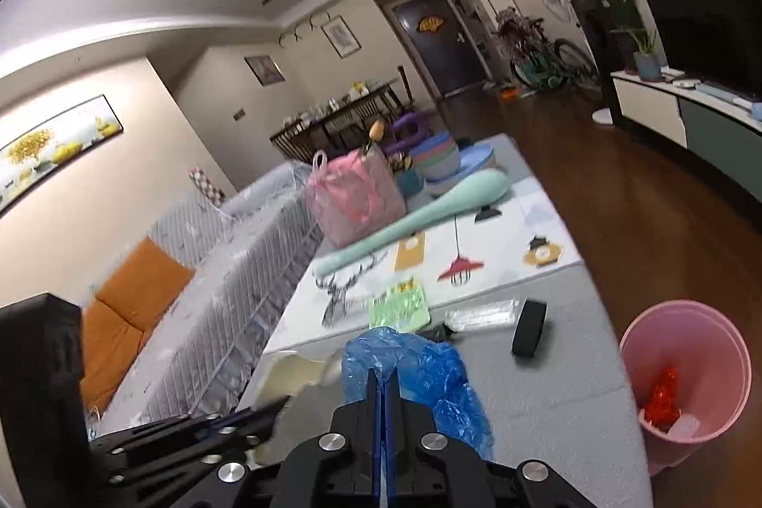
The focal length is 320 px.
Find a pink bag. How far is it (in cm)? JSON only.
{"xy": [353, 198], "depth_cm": 67.1}
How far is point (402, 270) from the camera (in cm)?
58.9
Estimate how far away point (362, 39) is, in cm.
356.5
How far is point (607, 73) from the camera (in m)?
1.154
